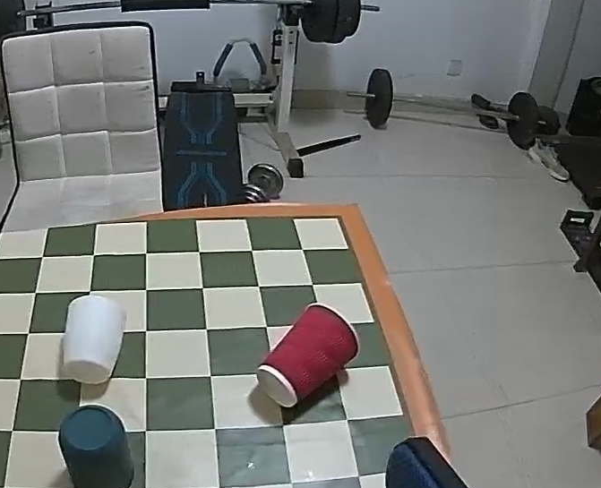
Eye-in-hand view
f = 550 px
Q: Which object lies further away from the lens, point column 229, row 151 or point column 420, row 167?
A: point column 420, row 167
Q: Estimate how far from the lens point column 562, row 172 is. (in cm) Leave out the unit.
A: 269
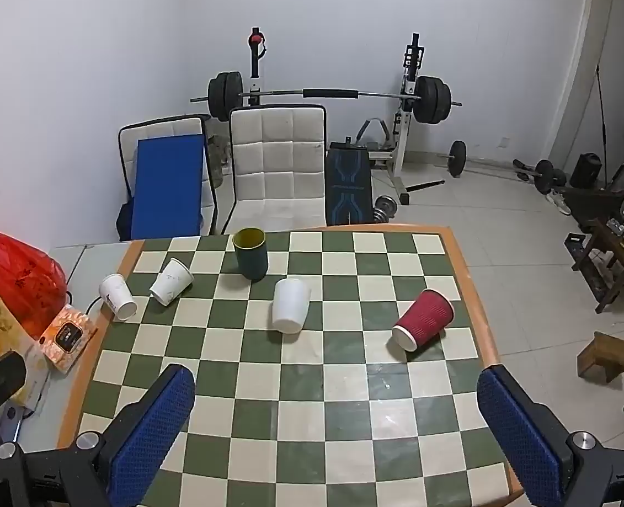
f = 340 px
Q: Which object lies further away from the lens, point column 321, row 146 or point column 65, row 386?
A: point column 321, row 146
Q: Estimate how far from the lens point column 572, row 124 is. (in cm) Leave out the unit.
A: 223
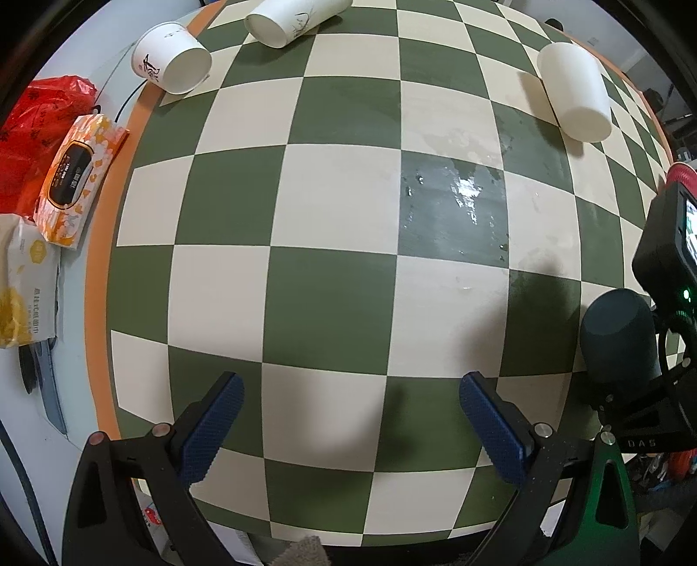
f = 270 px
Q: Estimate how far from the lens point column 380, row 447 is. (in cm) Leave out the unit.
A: 16
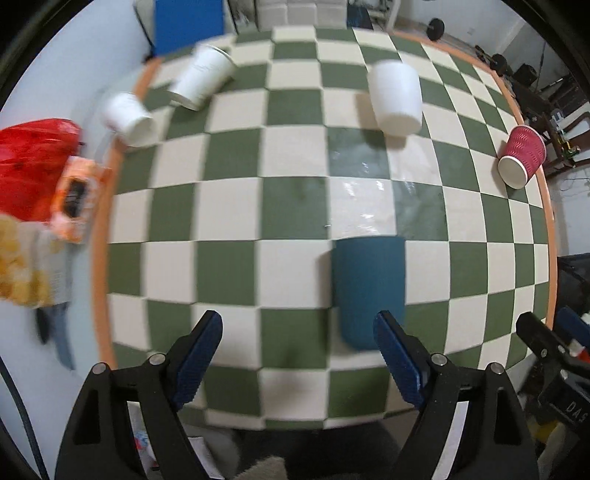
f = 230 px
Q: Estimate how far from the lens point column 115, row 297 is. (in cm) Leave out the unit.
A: 26
